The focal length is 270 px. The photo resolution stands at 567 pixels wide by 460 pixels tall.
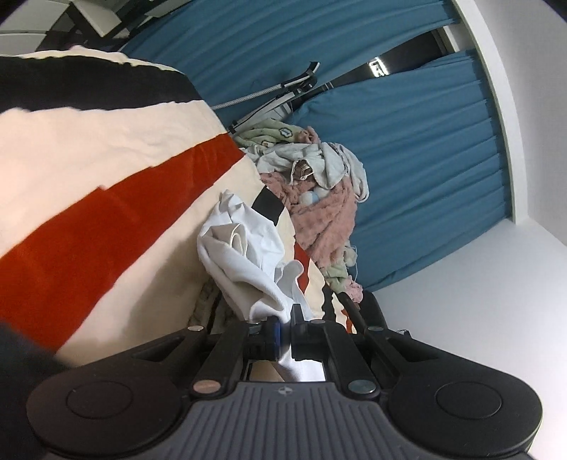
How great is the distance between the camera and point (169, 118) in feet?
1.390

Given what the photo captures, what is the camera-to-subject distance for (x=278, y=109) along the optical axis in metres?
1.580

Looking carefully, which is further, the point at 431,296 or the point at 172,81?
the point at 431,296

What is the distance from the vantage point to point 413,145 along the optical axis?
1.700m

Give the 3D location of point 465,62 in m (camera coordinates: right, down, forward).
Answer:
(1.382, -1.421, 1.287)

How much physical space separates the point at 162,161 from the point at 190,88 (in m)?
0.347

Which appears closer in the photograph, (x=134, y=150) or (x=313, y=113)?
(x=134, y=150)

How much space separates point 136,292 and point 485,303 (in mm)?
2165

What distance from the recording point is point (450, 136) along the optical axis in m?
1.632

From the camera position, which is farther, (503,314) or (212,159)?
(503,314)

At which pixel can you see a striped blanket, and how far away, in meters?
(106, 219), 0.221 meters

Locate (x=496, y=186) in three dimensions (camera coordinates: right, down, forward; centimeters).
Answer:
(195.2, -55.5, 182.2)

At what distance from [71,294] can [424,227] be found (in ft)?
7.631

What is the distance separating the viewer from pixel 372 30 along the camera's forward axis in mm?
1245

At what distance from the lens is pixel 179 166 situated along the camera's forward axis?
0.405 meters

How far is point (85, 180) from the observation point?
0.680 ft

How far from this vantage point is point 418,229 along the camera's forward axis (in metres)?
2.046

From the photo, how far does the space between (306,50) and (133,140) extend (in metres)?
1.540
